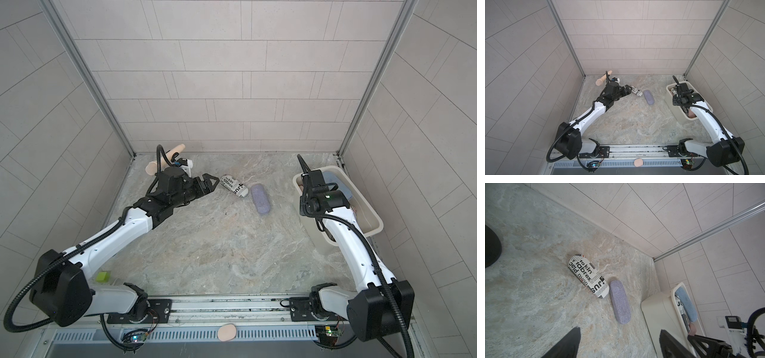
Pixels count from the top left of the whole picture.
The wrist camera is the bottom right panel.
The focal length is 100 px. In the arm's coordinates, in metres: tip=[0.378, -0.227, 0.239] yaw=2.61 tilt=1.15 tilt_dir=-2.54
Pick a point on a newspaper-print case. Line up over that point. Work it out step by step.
Newspaper-print case: at (586, 275)
Where the gripper would land: (558, 331)
Offset right in the image ~ 0.029 m
Offset up in the image ~ 0.141 m
Image right, in the arm's axes = (cos(yaw), sin(yaw)) = (cos(2.61), sin(2.61)) = (-0.862, 0.507)
Image up, in the arm's axes = (-sin(yaw), cos(yaw)) = (-0.507, -0.862)
Move = offset right * image right + offset up * image up = 0.029 * (-0.862, 0.507) + 0.141 * (-0.507, -0.862) = (-0.096, -0.107) m
New position = tip + move = (0.378, -0.227) + (-0.096, -0.107) = (0.282, -0.334) m
Length of the move = sqrt((-0.096)**2 + (-0.107)**2) = 0.144 m
Lined up already (within 0.02 m)? 0.144 >= 0.02, so no
